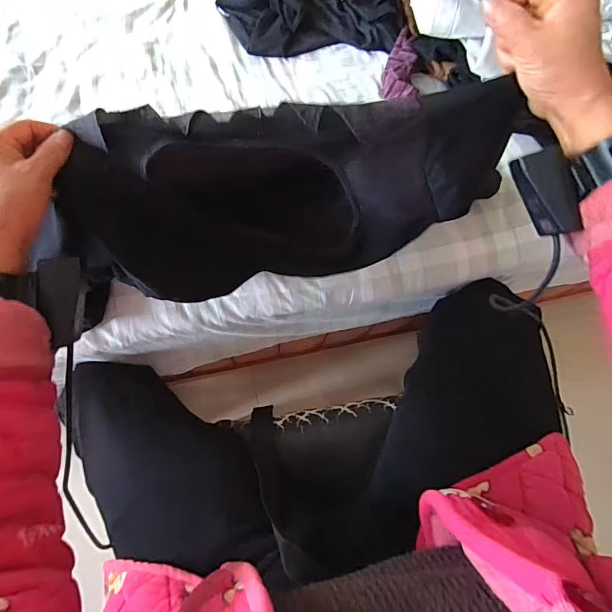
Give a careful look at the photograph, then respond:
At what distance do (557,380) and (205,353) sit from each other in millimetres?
551

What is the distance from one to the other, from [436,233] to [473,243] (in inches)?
2.27

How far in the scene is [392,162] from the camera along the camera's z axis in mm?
337

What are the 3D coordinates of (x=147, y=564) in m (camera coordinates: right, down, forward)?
(-0.168, 0.260, 0.434)

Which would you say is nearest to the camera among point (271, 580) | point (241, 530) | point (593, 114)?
point (593, 114)

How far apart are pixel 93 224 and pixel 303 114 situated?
0.221 metres

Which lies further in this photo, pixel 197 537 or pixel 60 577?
pixel 197 537

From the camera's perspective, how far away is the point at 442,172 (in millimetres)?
348

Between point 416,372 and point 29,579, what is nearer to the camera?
point 29,579

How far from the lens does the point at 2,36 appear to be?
2.106ft

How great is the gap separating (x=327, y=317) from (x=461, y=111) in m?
0.371

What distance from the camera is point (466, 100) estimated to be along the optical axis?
0.324 m

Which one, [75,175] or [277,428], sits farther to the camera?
[277,428]

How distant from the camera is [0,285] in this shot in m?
0.262

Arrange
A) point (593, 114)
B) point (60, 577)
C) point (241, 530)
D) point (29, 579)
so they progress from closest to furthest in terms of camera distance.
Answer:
point (29, 579) → point (60, 577) → point (593, 114) → point (241, 530)

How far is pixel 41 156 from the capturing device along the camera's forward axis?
273 mm

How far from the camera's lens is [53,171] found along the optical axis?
11.33 inches

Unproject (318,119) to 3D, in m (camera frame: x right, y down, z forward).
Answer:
(0.009, -0.155, 0.309)

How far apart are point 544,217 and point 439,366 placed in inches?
12.71

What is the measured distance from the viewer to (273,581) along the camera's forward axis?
0.392 meters

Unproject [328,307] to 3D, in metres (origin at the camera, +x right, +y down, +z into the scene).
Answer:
(0.028, -0.005, 0.599)

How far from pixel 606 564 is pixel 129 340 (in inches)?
19.90

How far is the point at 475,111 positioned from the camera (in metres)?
0.336
